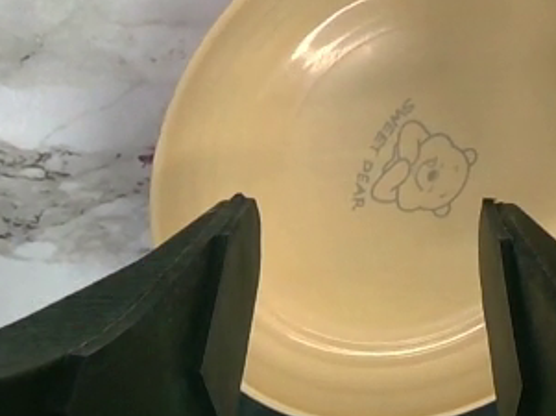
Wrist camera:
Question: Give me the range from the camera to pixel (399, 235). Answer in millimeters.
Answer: Looks like 280 millimeters.

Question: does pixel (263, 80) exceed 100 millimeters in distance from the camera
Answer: yep

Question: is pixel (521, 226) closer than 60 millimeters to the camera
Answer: nope

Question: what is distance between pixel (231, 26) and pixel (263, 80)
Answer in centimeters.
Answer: Just about 3.0 centimeters.

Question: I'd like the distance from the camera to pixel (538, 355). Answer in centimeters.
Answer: 9.4 centimeters or so.

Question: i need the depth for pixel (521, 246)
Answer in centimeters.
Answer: Maybe 11.0 centimeters.

